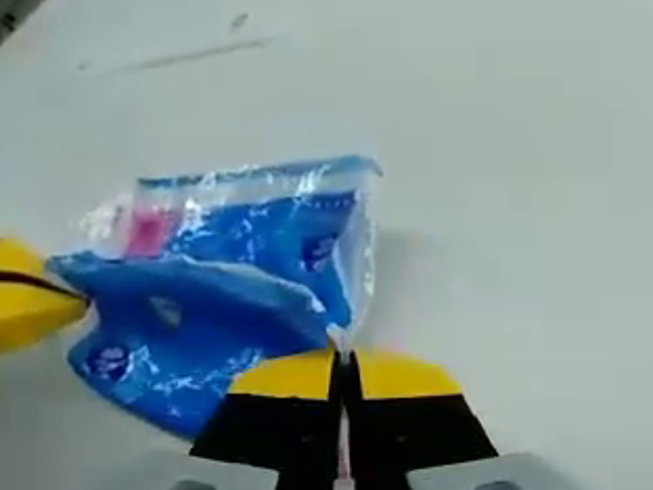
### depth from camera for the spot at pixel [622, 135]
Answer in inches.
approximately 6.4 in

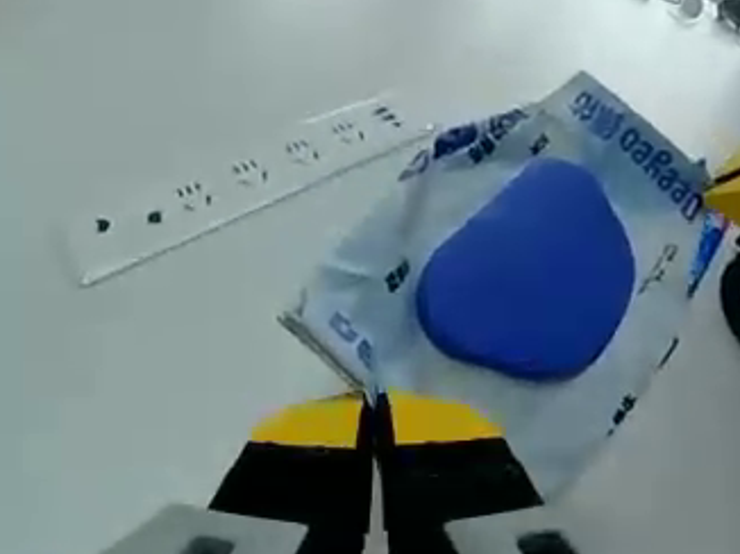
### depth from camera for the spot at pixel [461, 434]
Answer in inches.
approximately 3.8 in

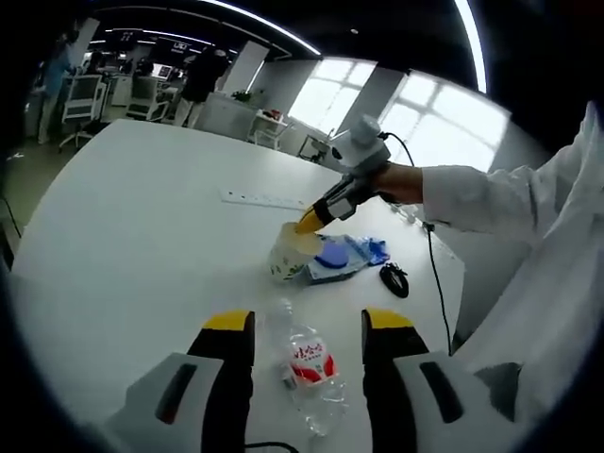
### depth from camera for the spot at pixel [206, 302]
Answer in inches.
approximately 8.4 in

